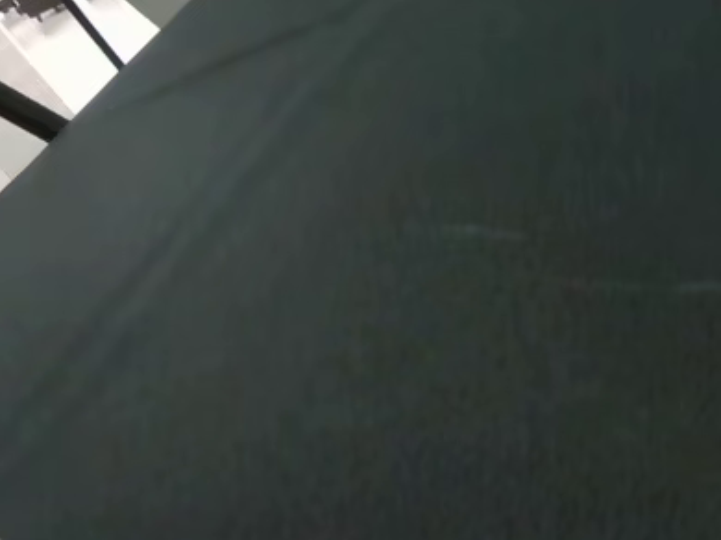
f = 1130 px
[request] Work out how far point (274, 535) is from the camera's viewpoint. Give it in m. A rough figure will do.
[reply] 0.26
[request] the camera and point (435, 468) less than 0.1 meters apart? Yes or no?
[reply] No
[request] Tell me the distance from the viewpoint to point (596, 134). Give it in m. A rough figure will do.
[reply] 0.32
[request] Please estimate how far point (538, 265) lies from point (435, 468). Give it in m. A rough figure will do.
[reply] 0.07
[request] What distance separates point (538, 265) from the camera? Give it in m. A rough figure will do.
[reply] 0.28
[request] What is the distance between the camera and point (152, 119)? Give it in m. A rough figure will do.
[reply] 0.61
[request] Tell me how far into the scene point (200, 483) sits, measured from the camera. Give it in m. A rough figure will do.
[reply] 0.30
